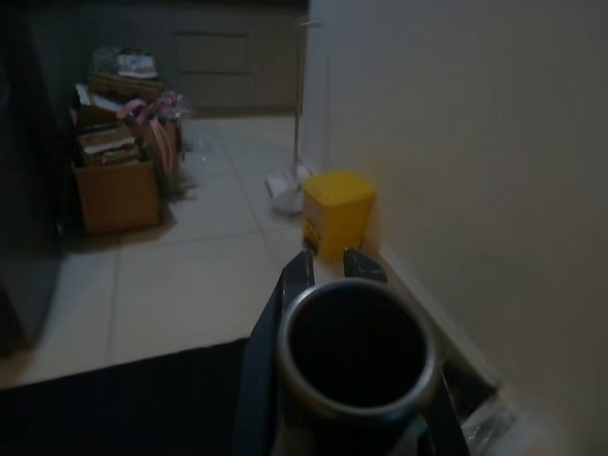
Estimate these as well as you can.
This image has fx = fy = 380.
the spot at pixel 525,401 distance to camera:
87.8 centimetres
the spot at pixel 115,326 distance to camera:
111.5 centimetres
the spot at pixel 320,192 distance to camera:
132.0 centimetres
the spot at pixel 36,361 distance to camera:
100.2 centimetres
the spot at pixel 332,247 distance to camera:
138.6 centimetres
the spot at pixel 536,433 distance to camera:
81.2 centimetres
